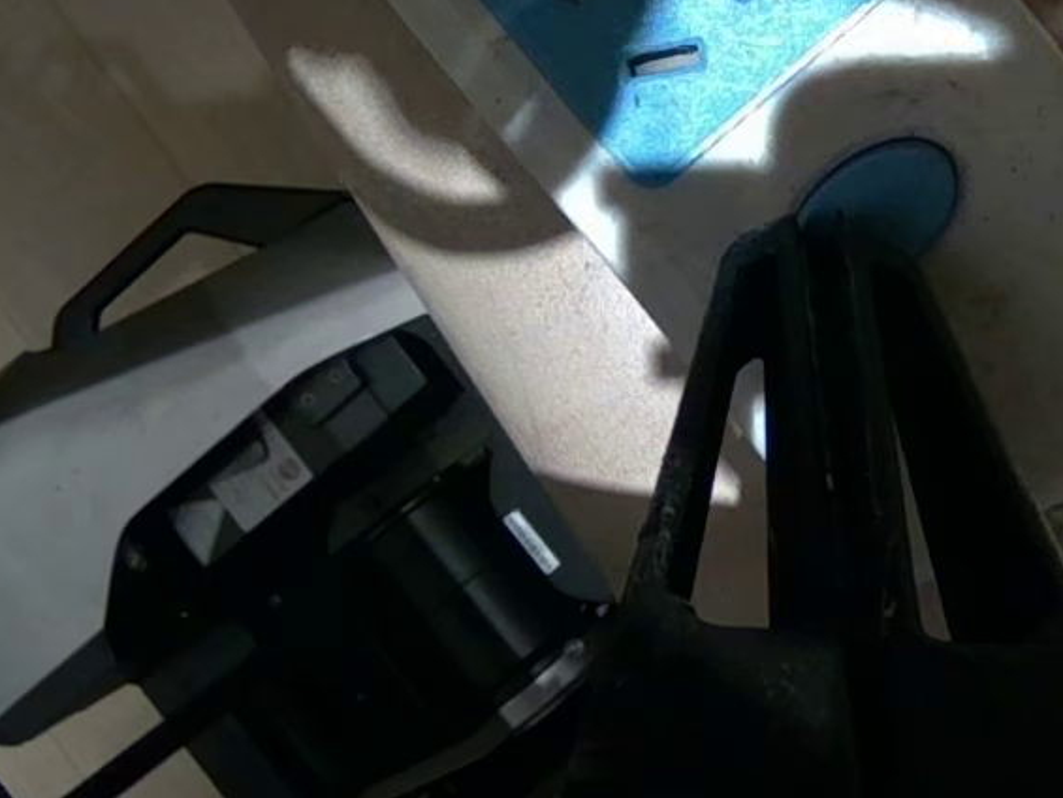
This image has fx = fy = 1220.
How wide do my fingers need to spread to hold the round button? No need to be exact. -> 1 cm
